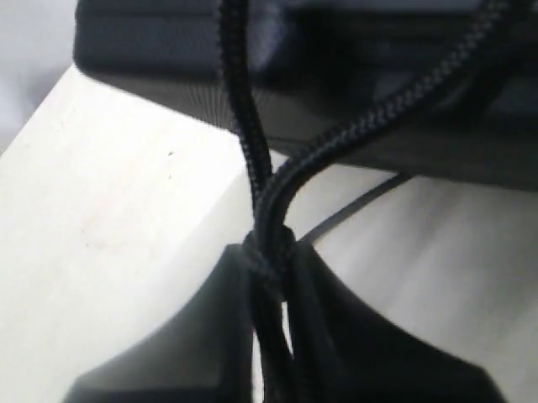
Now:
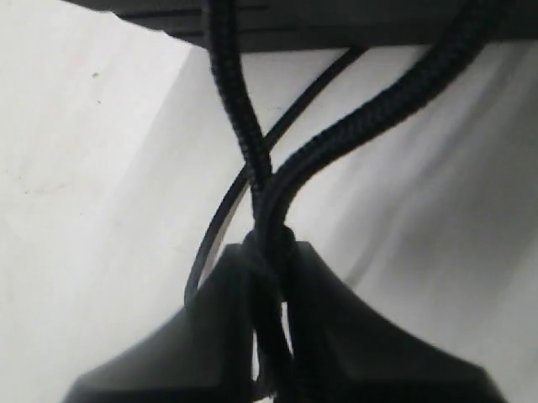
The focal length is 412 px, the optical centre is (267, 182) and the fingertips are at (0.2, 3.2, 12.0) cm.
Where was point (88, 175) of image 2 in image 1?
[149, 239]
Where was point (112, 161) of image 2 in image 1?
[173, 230]
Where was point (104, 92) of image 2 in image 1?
[175, 170]
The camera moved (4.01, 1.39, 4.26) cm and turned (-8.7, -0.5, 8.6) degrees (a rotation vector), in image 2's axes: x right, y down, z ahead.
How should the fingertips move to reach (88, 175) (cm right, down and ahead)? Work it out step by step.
Match in image 1: (149, 239)
Lens distortion: small
With the camera's turn undone = (149, 239) rotated by (8.7, 0.5, -8.6) degrees = (159, 193)
Disparity in x = 159 - 88 = 71 px
Pixels from centre = 159 - 267 = -108 px
Depth = (focal length × move right - pixels from centre × move ahead) / disparity = (412 × 4.01 - (-108) × 4.26) / 71 = (1652.12 - (-460.08)) / 71 = 2112.2 / 71 = 29.7 cm
Right of the camera = (x - centre x) × depth / focal length = (88 - 267) × 29.7 / 412 = -12.9 cm
Down from the camera = (y - centre y) × depth / focal length = (175 - 182) × 29.7 / 412 = -0.5 cm
Offset = (right, down, depth) - fingertips = (-12.9, -0.5, 29.7) - (0.2, 3.2, 12.0) = (-13.1, -3.7, 17.7) cm
If I closed now, would that point be between the fingertips? no
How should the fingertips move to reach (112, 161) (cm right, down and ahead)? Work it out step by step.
Match in image 1: (173, 230)
Lens distortion: small
With the camera's turn undone = (173, 230) rotated by (8.7, 0.5, -8.6) degrees = (181, 181)
Disparity in x = 181 - 112 = 69 px
Pixels from centre = 181 - 267 = -86 px
Depth = (focal length × move right - pixels from centre × move ahead) / disparity = (412 × 4.01 - (-86) × 4.26) / 69 = (1652.12 - (-366.36)) / 69 = 2018.48 / 69 = 29.3 cm
Right of the camera = (x - centre x) × depth / focal length = (112 - 267) × 29.3 / 412 = -11.0 cm
Down from the camera = (y - centre y) × depth / focal length = (161 - 182) × 29.3 / 412 = -1.5 cm
Offset = (right, down, depth) - fingertips = (-11.0, -1.5, 29.3) - (0.2, 3.2, 12.0) = (-11.2, -4.7, 17.3) cm
If I closed now, would that point be between the fingertips? no
